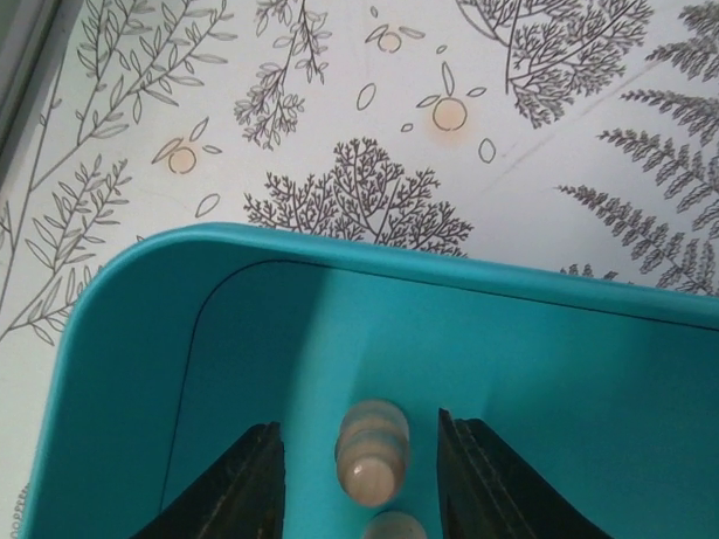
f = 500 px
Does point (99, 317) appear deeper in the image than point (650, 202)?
No.
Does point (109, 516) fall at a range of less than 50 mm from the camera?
No.
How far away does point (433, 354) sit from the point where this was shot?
124 mm.
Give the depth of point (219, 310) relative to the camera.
128 mm.
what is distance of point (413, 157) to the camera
132 mm.
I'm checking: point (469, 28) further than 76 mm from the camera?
Yes.
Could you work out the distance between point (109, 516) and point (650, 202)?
143 mm.
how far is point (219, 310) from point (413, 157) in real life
64 mm.
